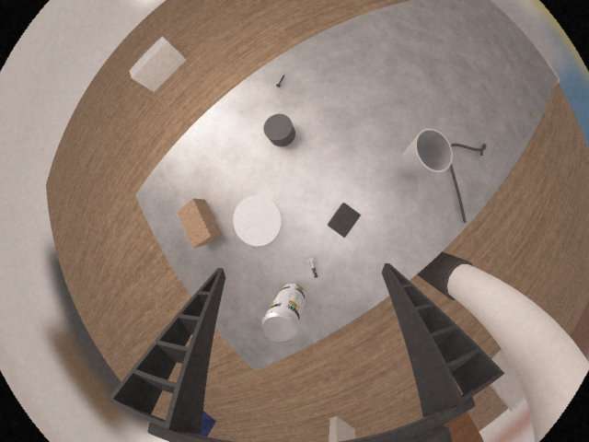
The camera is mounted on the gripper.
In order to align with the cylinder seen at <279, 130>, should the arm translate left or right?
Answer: left
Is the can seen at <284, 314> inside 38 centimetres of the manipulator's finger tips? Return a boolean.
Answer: True
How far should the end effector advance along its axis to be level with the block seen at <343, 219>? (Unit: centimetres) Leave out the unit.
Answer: 18.2
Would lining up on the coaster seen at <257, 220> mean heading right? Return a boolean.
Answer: False
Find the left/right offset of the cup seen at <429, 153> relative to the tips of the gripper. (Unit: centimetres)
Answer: 24.3 to the right
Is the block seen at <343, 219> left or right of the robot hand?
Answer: right
